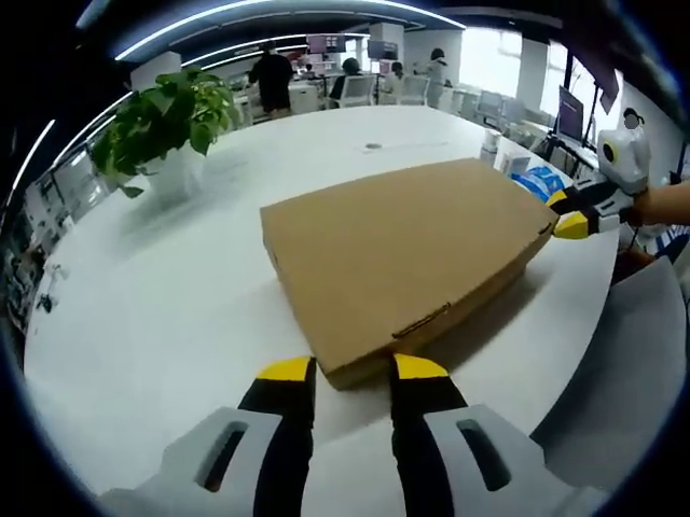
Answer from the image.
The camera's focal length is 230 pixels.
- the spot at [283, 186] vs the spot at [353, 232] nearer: spot at [353, 232]
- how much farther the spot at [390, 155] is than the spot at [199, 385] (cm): 32.8
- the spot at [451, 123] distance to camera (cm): 78.7
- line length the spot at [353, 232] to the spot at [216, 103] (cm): 47.7
